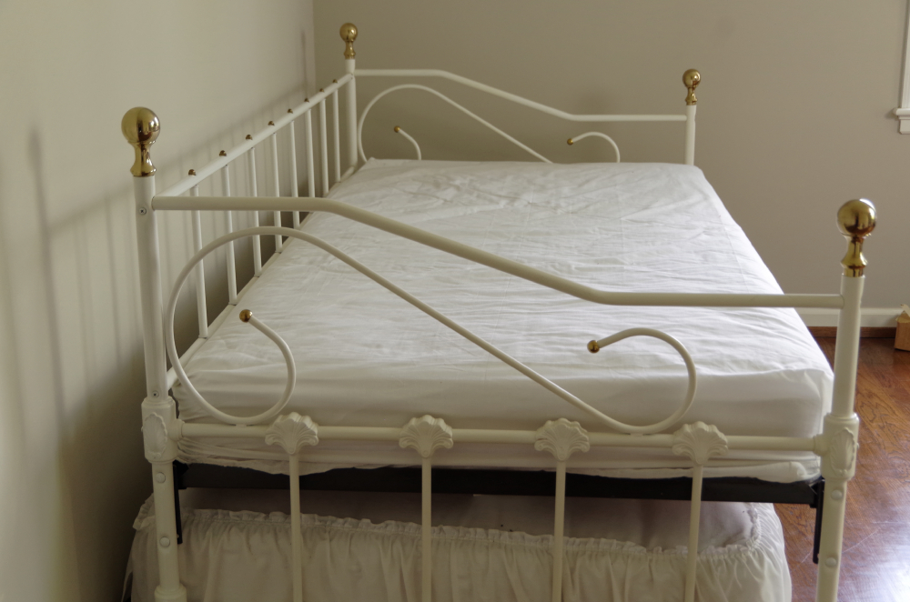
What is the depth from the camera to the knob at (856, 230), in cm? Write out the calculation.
Edges: (855, 199), (855, 277)
Real span across the line of sight ~ 11.3 cm
Span in the image = 277 - 199 = 78 px
Focal length ~ 1160 px
Depth = focal length * real span / span in the image = 1160 * 11.3 / 78 = 168.1 cm
